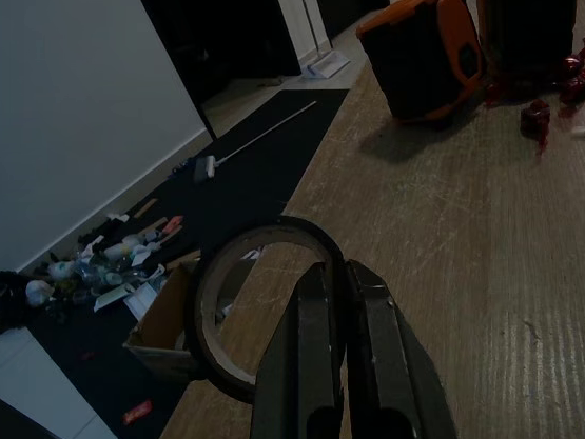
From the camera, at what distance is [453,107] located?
1.044 feet

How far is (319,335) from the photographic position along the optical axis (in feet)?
0.247

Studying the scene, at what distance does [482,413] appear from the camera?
159 mm

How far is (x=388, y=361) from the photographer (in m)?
0.071

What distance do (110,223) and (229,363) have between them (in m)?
1.791

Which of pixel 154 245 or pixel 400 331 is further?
pixel 154 245

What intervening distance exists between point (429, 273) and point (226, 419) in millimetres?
122

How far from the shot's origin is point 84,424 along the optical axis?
43.30 inches

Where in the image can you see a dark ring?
(221, 310)

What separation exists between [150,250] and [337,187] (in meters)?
1.340

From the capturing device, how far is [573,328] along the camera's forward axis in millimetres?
170

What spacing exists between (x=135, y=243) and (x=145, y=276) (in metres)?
0.187

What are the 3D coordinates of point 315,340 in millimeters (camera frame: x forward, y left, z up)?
(74, -4, -21)

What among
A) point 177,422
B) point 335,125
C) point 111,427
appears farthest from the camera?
point 111,427

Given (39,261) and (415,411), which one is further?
(39,261)

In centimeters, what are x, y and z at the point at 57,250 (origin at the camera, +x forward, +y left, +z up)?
(167.0, 89.0, -11.7)

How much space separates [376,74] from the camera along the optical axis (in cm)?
33.4

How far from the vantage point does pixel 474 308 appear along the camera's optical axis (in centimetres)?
19.4
